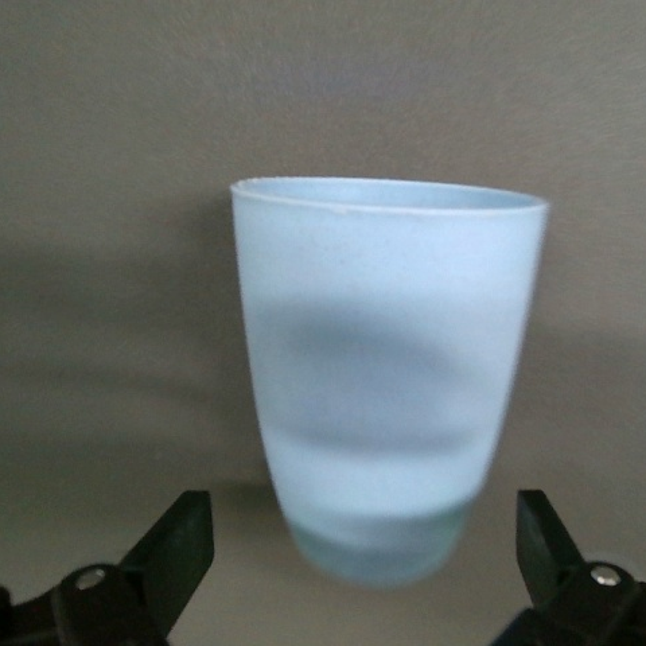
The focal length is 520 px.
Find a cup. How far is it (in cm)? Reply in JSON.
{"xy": [386, 288], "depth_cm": 12.0}
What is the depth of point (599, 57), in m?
0.161
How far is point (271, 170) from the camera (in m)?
0.162
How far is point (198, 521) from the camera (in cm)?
14.1
